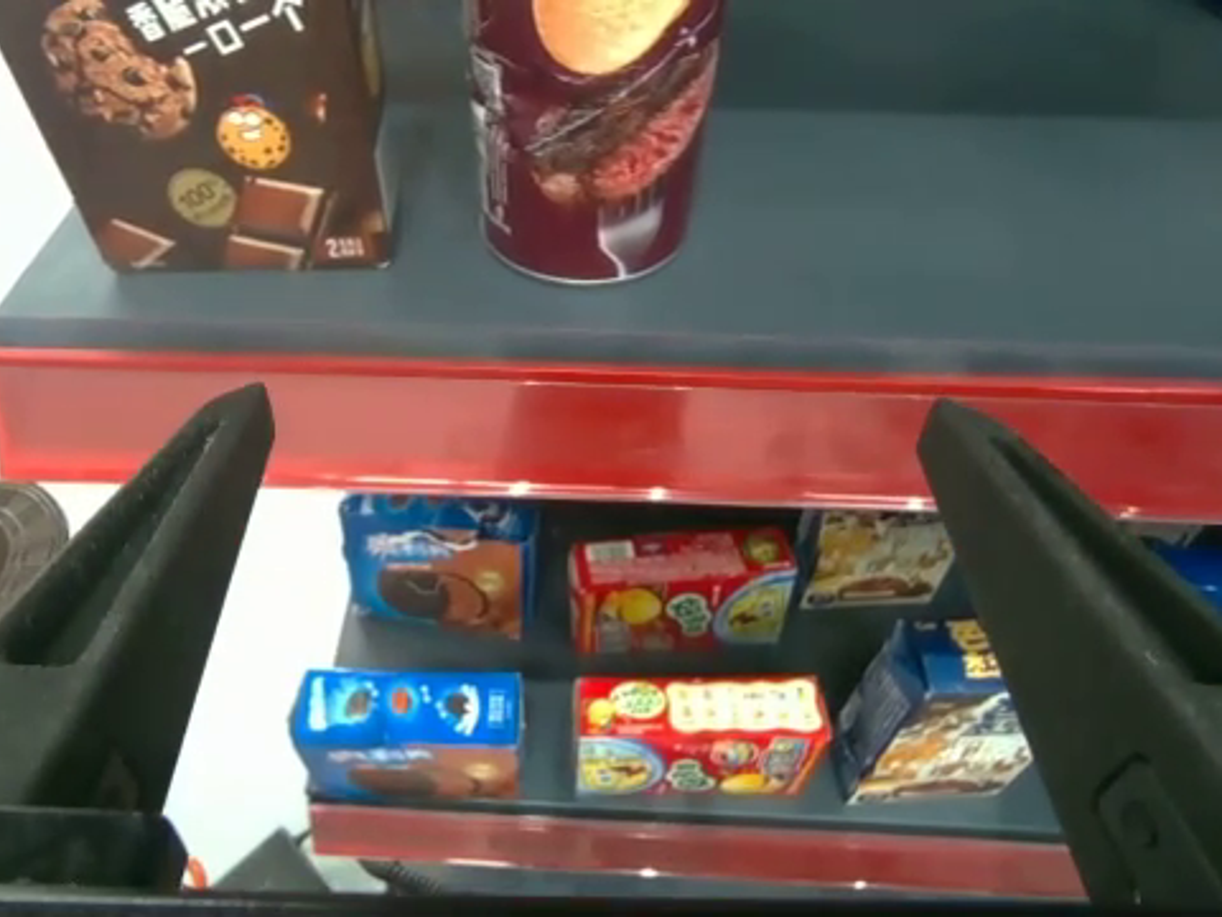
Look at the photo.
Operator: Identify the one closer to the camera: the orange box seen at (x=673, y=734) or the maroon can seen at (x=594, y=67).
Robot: The maroon can, by the look of it.
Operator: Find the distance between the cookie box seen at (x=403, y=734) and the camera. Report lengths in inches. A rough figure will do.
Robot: About 19 inches from the camera.
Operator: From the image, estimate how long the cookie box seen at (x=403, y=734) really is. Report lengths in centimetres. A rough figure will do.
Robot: Around 14 centimetres, longest side.
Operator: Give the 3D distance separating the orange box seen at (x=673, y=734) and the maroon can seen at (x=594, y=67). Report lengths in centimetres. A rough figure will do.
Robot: Approximately 40 centimetres.
